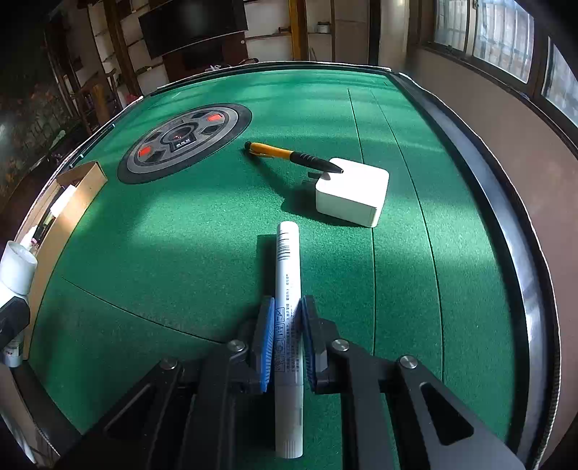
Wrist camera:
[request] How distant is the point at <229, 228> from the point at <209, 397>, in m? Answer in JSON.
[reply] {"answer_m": 0.133}
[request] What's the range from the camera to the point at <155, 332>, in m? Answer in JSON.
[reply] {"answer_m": 0.126}
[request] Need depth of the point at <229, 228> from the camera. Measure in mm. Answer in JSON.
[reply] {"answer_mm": 170}
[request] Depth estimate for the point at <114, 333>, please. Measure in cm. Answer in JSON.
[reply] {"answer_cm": 12.4}
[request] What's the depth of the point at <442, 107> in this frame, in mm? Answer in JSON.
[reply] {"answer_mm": 288}
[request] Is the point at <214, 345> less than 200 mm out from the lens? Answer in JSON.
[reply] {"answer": true}
